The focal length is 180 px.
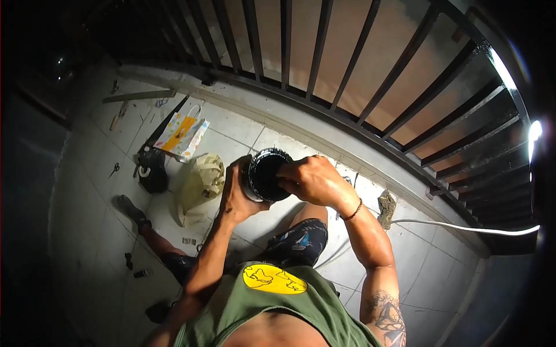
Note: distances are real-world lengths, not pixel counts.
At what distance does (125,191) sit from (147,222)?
0.348 m

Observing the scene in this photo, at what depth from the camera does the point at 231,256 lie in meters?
0.642

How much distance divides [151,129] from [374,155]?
125.5 cm

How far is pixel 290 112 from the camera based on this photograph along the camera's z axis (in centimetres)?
73.0

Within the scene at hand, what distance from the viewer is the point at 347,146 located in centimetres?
69.3

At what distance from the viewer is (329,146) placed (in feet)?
2.443

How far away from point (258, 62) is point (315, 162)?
493mm

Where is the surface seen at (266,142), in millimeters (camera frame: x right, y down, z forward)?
(-25, -177, 857)

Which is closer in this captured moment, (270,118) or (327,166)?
(327,166)

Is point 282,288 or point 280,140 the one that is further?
point 280,140

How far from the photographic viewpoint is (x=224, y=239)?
1.115 ft

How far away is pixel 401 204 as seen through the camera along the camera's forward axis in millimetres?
743

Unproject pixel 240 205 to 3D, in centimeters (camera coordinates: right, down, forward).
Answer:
(-5.8, 5.1, 33.9)

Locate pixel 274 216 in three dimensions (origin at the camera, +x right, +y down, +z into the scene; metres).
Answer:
(0.014, 0.170, 0.794)

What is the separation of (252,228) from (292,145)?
0.434m

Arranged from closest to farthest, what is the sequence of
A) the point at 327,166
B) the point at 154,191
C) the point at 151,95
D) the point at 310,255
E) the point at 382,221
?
the point at 327,166, the point at 310,255, the point at 382,221, the point at 154,191, the point at 151,95

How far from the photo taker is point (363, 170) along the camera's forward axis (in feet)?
2.496

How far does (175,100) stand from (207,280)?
3.573ft

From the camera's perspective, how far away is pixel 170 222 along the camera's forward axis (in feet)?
2.709

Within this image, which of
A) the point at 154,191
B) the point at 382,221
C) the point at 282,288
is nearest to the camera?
the point at 282,288

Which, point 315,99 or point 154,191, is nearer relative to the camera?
point 315,99

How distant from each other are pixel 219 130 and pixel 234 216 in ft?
2.169

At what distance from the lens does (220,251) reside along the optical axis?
1.114ft
